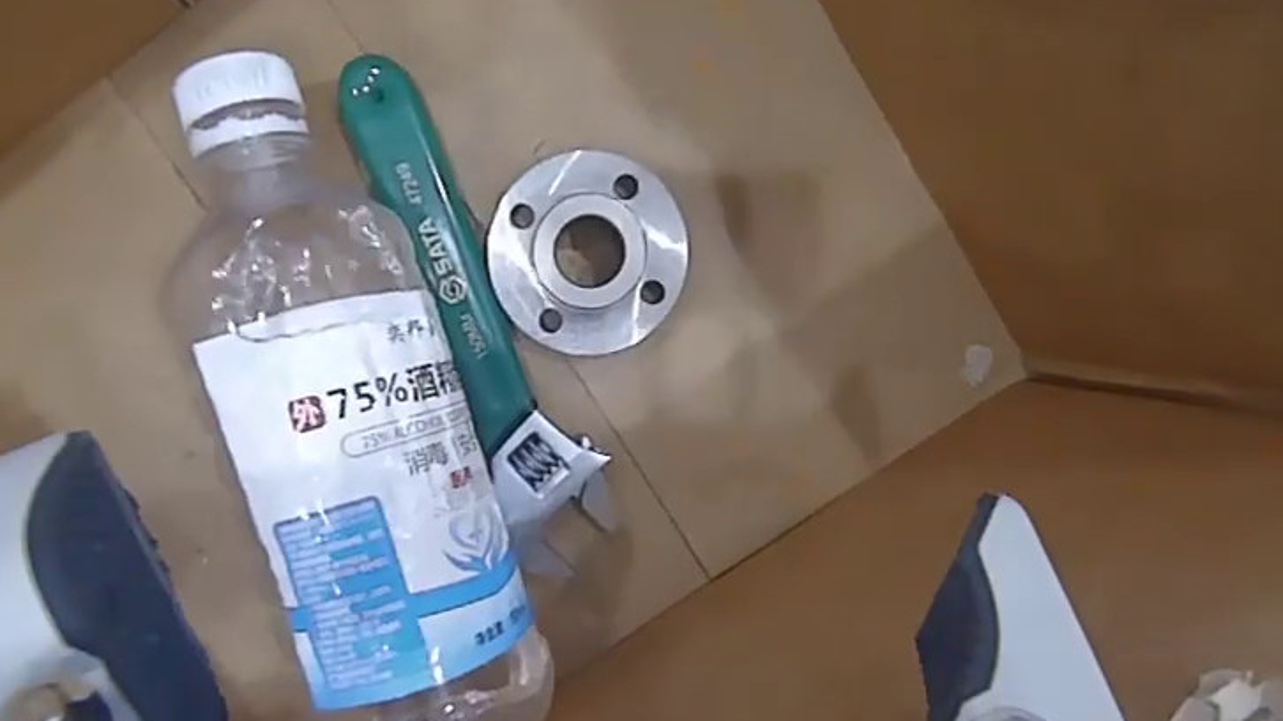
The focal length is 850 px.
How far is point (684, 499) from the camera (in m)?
0.267
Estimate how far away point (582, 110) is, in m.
0.241
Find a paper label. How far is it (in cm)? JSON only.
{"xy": [363, 569], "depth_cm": 20.4}
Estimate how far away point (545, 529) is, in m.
0.266
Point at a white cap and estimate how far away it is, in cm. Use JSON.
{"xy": [253, 76], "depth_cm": 20.7}
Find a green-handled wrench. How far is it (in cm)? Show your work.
Pixel: (545, 465)
Edges: (377, 55), (563, 506)
Span in the image = sqrt((563 - 377)^2 + (506 - 55)^2) = 488 px
Actual span ≈ 14.0 cm
Distance = focal length * actual span / span in the image = 850 * 14.0 / 488 = 24.4 cm
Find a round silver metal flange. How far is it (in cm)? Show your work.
Pixel: (591, 239)
Edges: (587, 151), (587, 354)
Span in the image = 354 - 151 = 203 px
Actual span ≈ 5.8 cm
Distance = focal length * actual span / span in the image = 850 * 5.8 / 203 = 24.3 cm
